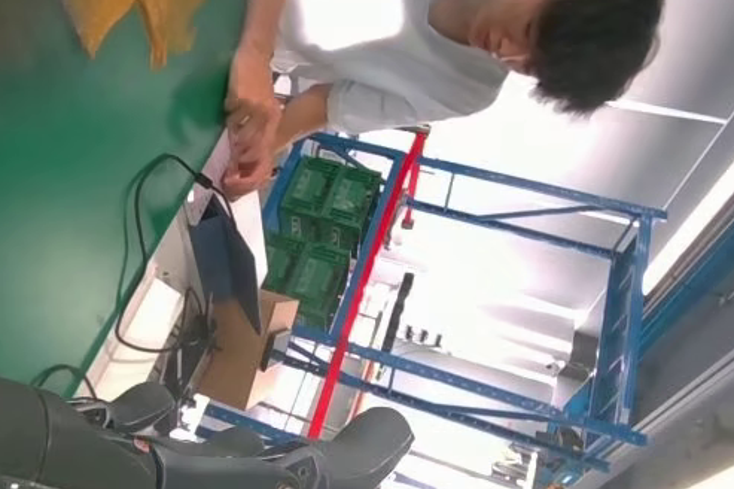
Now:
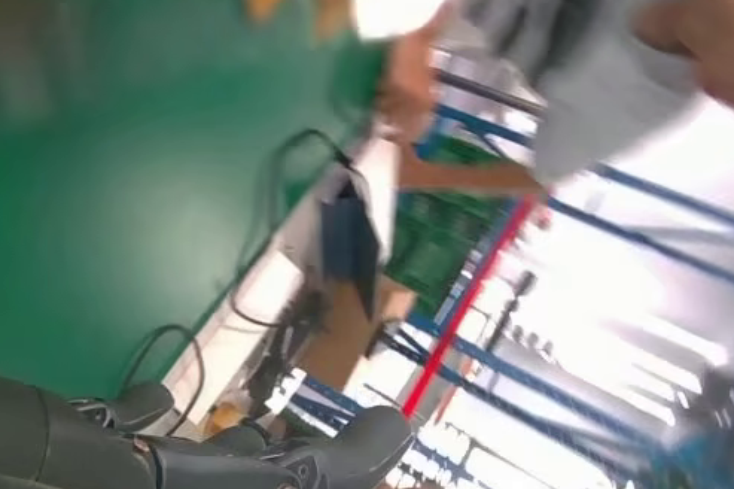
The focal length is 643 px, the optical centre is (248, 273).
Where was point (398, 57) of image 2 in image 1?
[238, 79]
